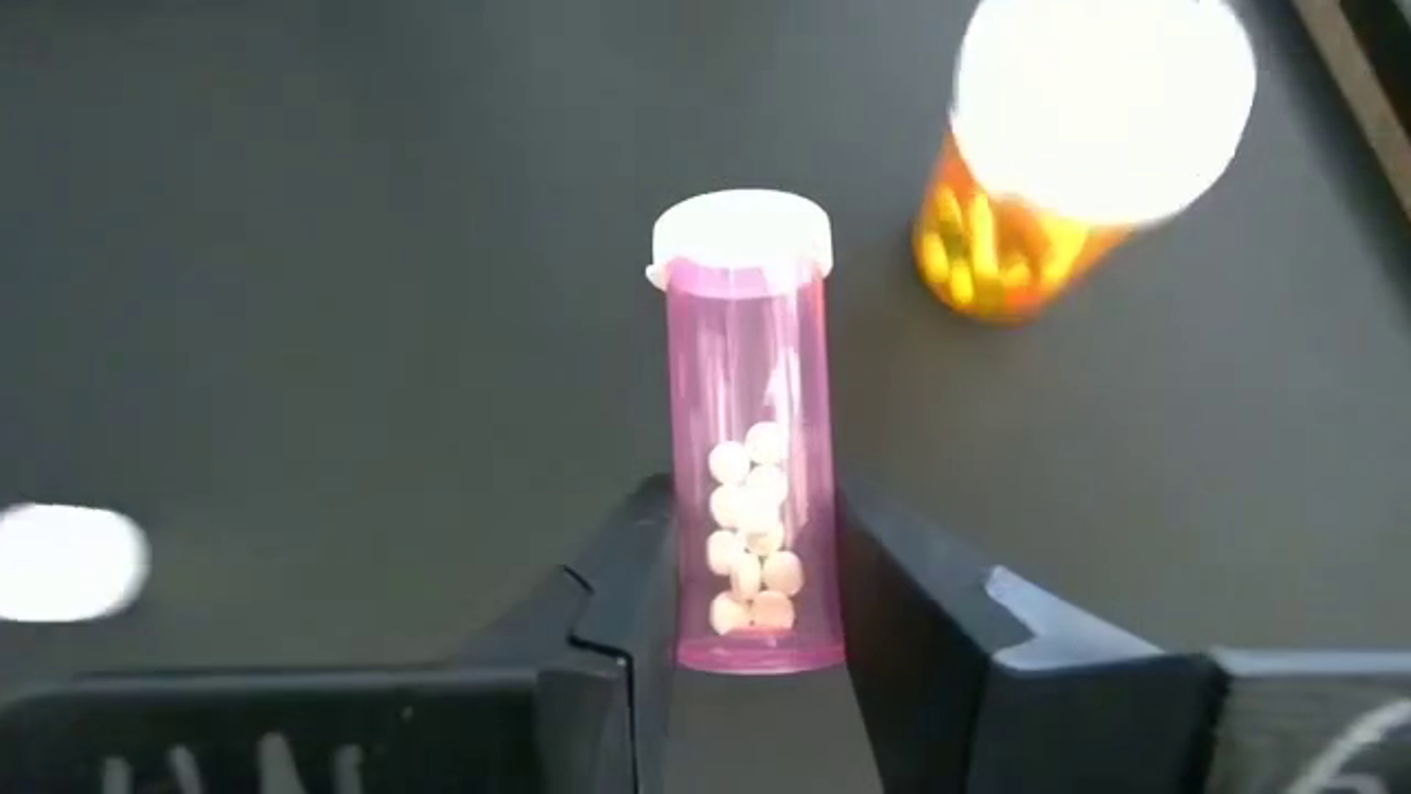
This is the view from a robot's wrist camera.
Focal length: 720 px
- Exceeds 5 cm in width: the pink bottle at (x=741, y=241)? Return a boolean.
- false
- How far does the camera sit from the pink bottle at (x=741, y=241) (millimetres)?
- about 95 mm
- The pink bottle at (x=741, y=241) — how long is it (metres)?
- about 0.062 m
